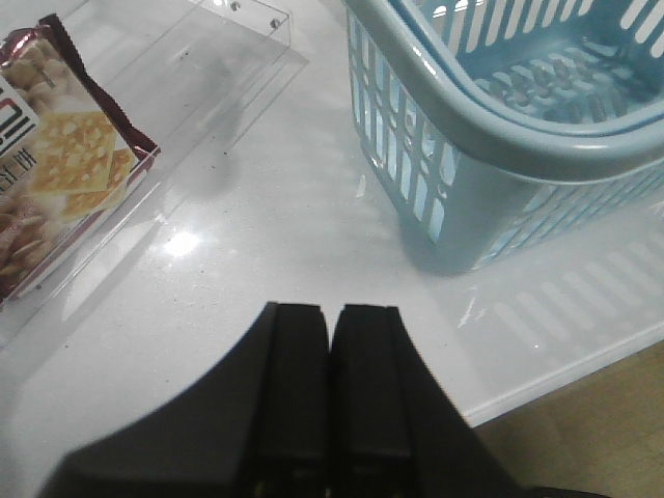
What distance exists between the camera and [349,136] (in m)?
0.421

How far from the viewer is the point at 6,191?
30.2cm

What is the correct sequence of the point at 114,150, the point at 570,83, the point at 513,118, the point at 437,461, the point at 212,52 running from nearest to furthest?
the point at 437,461 < the point at 513,118 < the point at 114,150 < the point at 570,83 < the point at 212,52

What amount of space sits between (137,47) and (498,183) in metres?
0.377

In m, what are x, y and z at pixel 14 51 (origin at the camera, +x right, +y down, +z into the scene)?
(-0.180, -0.099, 0.289)

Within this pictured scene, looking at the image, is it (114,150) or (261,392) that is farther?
(114,150)

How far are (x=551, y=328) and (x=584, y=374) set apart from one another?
33 millimetres

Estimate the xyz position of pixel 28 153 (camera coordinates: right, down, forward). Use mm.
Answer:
(-181, -43, 305)

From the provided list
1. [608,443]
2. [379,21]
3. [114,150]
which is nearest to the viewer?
[379,21]

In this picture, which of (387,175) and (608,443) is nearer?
(387,175)

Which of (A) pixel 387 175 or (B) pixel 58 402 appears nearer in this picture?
(B) pixel 58 402

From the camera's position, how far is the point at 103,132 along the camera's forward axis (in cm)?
34.3

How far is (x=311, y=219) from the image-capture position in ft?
1.252

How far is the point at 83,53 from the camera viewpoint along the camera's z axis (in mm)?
468

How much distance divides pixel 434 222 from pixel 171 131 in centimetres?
23.5

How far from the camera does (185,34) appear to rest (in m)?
0.481

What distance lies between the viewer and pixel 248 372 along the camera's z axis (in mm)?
85

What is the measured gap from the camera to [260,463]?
71mm

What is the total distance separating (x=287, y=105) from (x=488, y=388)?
0.273m

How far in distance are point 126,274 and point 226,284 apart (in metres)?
0.071

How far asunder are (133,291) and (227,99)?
184 millimetres

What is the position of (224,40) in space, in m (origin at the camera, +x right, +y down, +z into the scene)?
(-0.101, -0.173, 0.477)

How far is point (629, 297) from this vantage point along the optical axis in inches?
13.86
